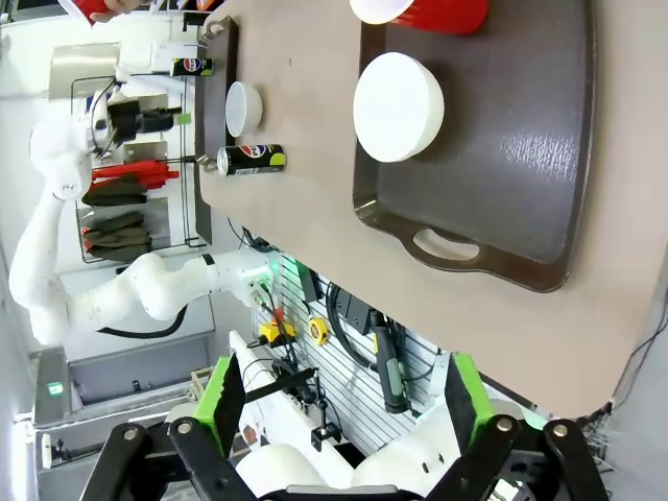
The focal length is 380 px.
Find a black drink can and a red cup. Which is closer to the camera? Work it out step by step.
Black drink can: at (258, 159), depth ≈ 62.9 cm
Red cup: at (449, 16), depth ≈ 27.3 cm
Comparison: 27.3 < 62.9
Closer: red cup
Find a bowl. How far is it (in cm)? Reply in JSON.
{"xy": [244, 101], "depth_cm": 66.3}
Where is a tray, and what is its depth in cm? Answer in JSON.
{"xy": [497, 185], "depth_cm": 33.4}
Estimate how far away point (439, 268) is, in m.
0.369
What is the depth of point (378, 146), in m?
0.379
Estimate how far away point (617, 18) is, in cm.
19.5
